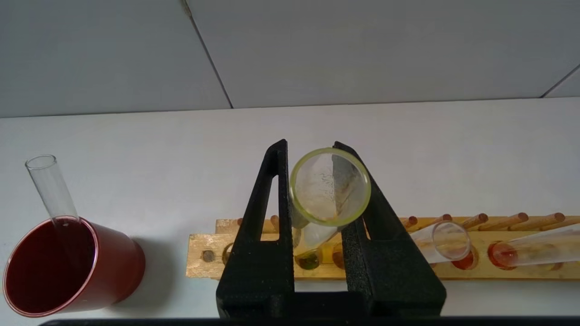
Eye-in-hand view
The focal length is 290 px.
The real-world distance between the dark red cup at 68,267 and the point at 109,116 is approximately 9 inches.
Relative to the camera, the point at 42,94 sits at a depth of 15 inches.
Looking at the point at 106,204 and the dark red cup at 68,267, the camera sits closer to the dark red cup at 68,267.
